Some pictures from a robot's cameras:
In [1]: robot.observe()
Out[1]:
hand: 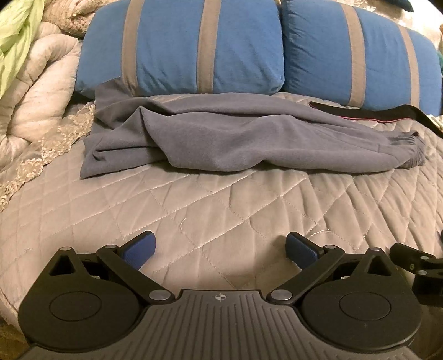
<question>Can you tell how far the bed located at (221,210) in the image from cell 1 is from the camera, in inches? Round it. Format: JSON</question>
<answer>{"value_in": 7}</answer>
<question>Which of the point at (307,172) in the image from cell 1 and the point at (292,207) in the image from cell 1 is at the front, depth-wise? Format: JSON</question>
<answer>{"value": "point at (292,207) in the image from cell 1"}</answer>
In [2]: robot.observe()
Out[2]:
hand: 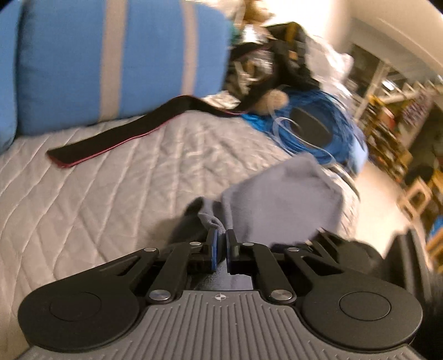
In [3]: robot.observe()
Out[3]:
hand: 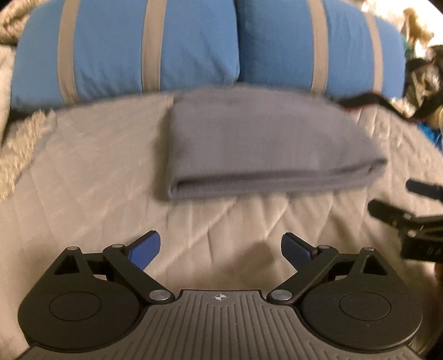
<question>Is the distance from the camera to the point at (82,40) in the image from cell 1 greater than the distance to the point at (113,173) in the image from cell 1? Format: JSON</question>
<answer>{"value": true}</answer>
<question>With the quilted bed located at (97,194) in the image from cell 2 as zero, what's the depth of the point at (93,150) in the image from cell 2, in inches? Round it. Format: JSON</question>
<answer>{"value_in": 2}</answer>
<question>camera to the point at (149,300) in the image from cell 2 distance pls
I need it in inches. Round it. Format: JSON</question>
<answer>{"value_in": 2}</answer>
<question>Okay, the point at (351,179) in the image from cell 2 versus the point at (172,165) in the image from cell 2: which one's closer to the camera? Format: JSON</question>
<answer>{"value": "point at (172,165) in the image from cell 2"}</answer>
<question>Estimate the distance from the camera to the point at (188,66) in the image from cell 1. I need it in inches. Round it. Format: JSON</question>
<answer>{"value_in": 17}</answer>
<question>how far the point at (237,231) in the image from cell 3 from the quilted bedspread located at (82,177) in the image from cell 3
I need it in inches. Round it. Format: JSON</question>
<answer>{"value_in": 8}</answer>
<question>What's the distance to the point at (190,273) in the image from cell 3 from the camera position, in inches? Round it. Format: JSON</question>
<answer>{"value_in": 6}</answer>
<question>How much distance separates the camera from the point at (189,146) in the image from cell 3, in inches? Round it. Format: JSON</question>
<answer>{"value_in": 8}</answer>
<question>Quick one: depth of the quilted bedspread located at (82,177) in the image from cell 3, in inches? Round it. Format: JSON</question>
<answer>{"value_in": 9}</answer>
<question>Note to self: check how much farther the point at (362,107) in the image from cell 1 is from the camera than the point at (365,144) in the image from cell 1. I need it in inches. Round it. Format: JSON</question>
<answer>{"value_in": 8}</answer>
